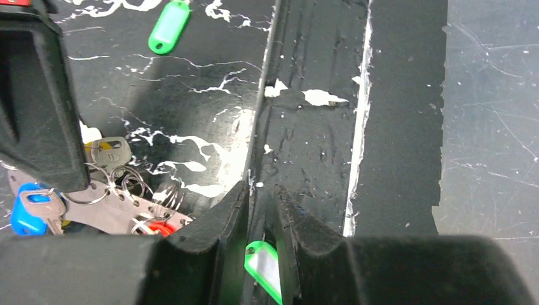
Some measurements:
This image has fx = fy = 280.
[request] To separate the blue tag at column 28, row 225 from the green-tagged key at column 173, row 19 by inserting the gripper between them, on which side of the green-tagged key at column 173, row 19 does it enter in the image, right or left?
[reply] left
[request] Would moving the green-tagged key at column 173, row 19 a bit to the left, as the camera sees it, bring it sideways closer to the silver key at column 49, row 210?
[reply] yes
